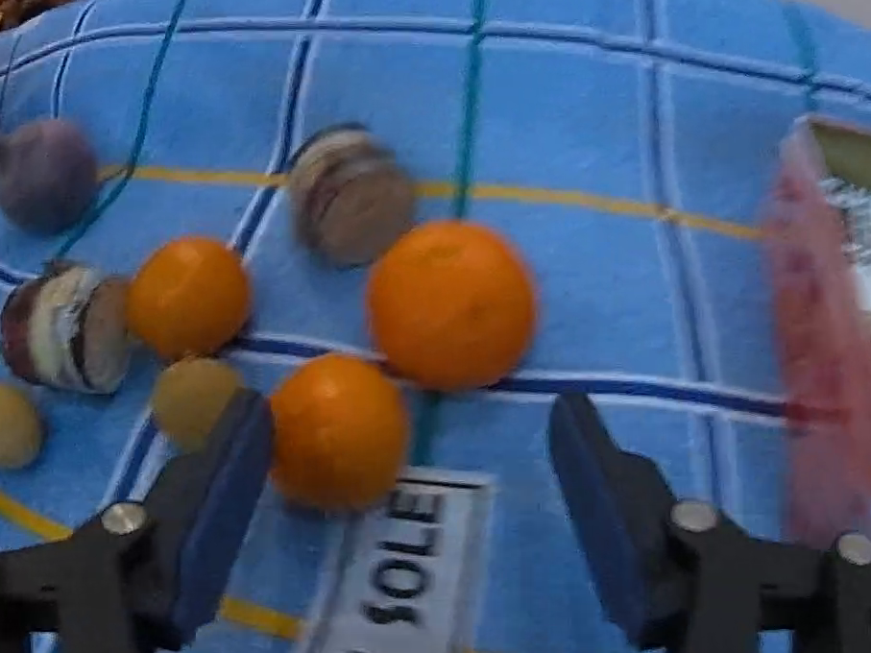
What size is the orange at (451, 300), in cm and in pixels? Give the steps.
True span ~ 4.5 cm
Edge pixels: (451, 221), (451, 390)
Span in pixels = 390 - 221 = 169 px
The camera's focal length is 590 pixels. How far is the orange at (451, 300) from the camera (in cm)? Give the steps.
Distance = focal length * true span / span in pixels = 590 * 4.5 / 169 = 15.7 cm
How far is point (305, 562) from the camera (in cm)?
12.5
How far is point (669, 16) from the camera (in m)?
0.230
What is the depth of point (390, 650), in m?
0.106
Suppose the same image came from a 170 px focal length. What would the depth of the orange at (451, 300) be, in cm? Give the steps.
Distance = focal length * true span / span in pixels = 170 * 4.5 / 169 = 4.5 cm
